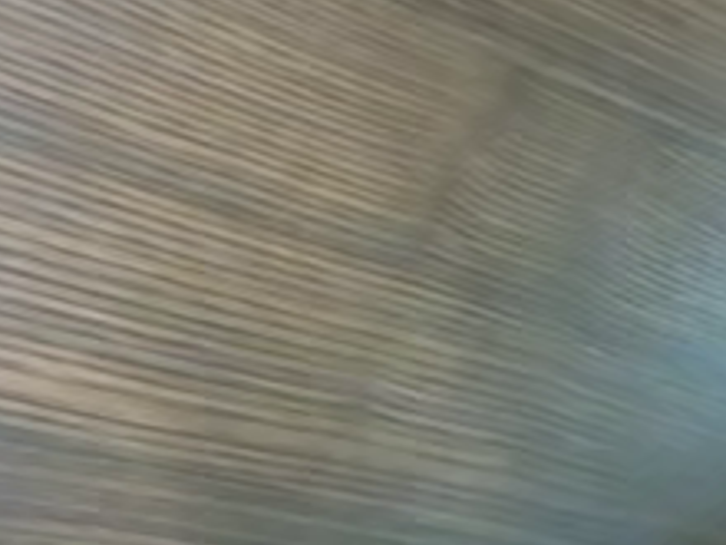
Find the distance between the spot at pixel (x=219, y=398) and the camera.
Options: 38.0 centimetres | 23.1 centimetres
Answer: 23.1 centimetres
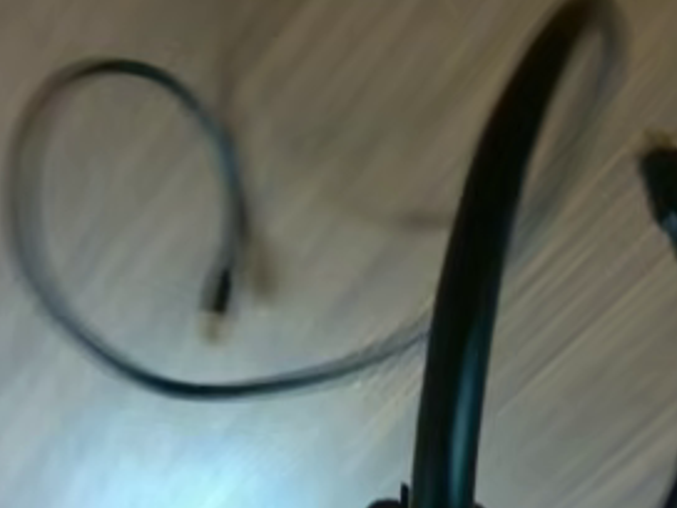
Find the distance between the spot at pixel (x=399, y=245) and the camera.
Options: 71.6 centimetres | 331.9 centimetres | 33.3 centimetres | 154.1 centimetres
Answer: 33.3 centimetres
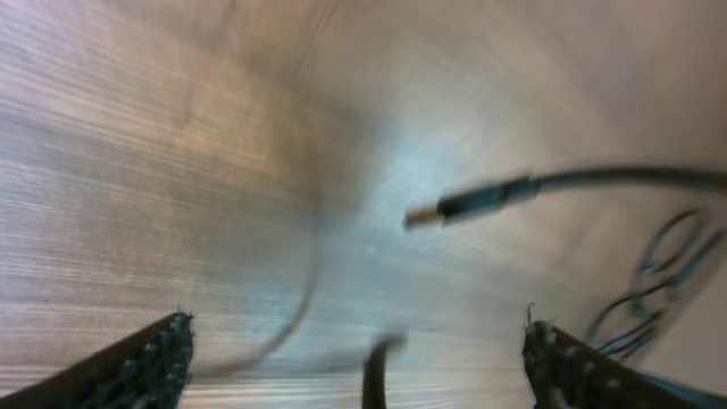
Find the distance between the spot at pixel (x=659, y=195) and the camera.
Options: 26.2 centimetres | 16.2 centimetres | 42.3 centimetres
Answer: 42.3 centimetres
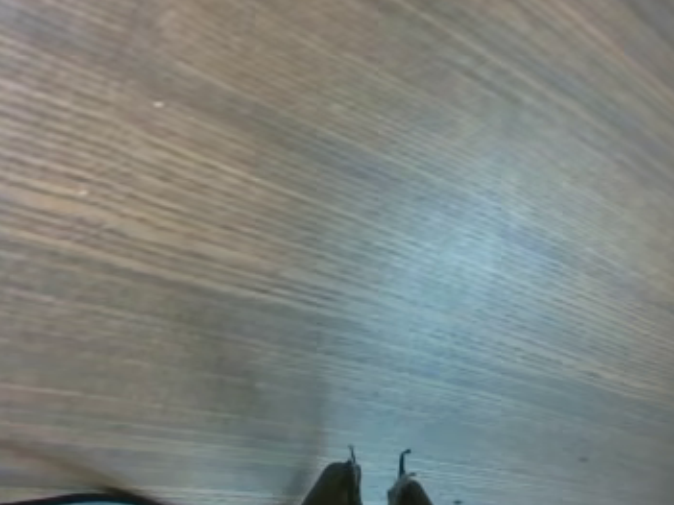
Find the distance between the spot at pixel (x=133, y=0) and the camera.
Options: 17.4 centimetres | 61.8 centimetres | 32.7 centimetres | 116.5 centimetres
Answer: 17.4 centimetres
